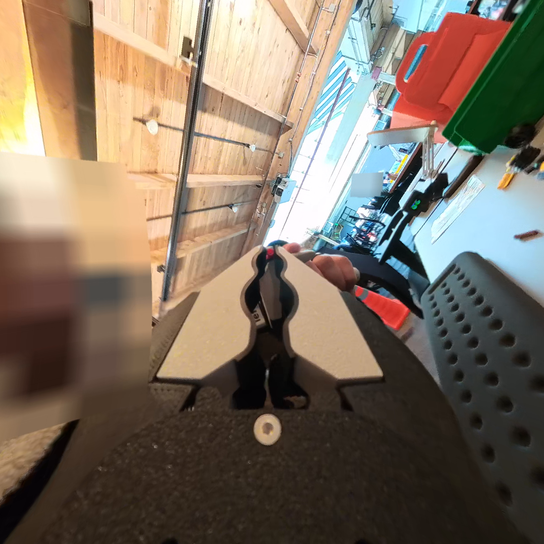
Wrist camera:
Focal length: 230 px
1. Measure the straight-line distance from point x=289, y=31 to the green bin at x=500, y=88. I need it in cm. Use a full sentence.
Going straight from point x=289, y=31 to the green bin at x=500, y=88 covers 511.1 cm.
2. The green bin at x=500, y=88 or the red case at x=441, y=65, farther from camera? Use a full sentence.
Between the green bin at x=500, y=88 and the red case at x=441, y=65, the object deeper in the scene is the red case.
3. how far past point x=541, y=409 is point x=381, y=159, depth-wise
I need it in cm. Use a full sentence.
Compared with point x=541, y=409, point x=381, y=159 is farther from the lens by 454.0 cm.
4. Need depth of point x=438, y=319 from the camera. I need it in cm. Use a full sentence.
The z-distance from the camera to point x=438, y=319 is 27.2 cm.
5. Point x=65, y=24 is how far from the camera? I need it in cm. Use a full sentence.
Relative to the camera, point x=65, y=24 sits at a depth of 112.9 cm.
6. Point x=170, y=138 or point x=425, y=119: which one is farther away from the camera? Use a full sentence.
Of point x=170, y=138 and point x=425, y=119, the one farther from the camera is point x=170, y=138.
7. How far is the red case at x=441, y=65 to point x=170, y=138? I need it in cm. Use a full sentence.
The real-world distance between the red case at x=441, y=65 and point x=170, y=138 is approximately 307.3 cm.
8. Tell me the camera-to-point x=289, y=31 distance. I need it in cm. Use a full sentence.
In camera coordinates, point x=289, y=31 has a depth of 383.5 cm.
